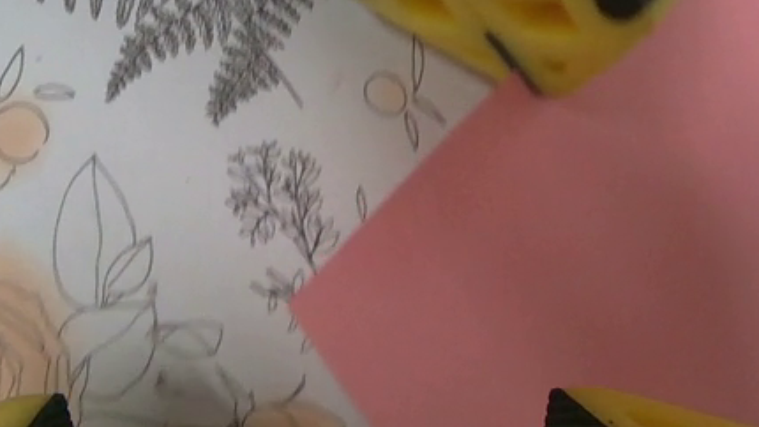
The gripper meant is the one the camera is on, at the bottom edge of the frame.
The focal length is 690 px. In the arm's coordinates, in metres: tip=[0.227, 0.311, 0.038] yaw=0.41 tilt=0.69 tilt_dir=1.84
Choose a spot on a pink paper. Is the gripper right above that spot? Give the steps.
Pink paper: at (648, 233)
Where the gripper would land: (294, 406)
Gap right in the picture ≈ 0.067 m
Gap up in the picture ≈ 0.029 m
Picture right, in the arm's axes = (cos(yaw), sin(yaw)) = (cos(0.41), sin(0.41)) = (0.917, 0.399)
Picture up, in the arm's axes = (-sin(yaw), cos(yaw)) = (-0.399, 0.917)
Move = gap right · picture right + gap up · picture up = 0.067 · (0.917, 0.399) + 0.029 · (-0.399, 0.917) = (0.050, 0.053) m
Goal = tip + move = (0.227, 0.311) + (0.050, 0.053) = (0.277, 0.364) m
Length of the move = √(0.050² + 0.053²) = 0.073 m
Lined up (within 0.02 m)? 0.073 ≥ 0.02, so no
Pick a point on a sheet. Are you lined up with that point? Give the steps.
Sheet: at (64, 122)
Where the gripper would land: (294, 406)
Gap right in the picture ≈ -0.041 m
Gap up in the picture ≈ 0.049 m
Picture right, in the arm's axes = (cos(yaw), sin(yaw)) = (cos(0.41), sin(0.41)) = (0.917, 0.399)
Picture up, in the arm's axes = (-sin(yaw), cos(yaw)) = (-0.399, 0.917)
Move = gap right · picture right + gap up · picture up = -0.041 · (0.917, 0.399) + 0.049 · (-0.399, 0.917) = (-0.057, 0.029) m
Goal = tip + move = (0.227, 0.311) + (-0.057, 0.029) = (0.170, 0.340) m
Length of the move = √((-0.057)² + 0.029²) = 0.064 m
Lined up (within 0.02 m)? 0.064 ≥ 0.02, so no
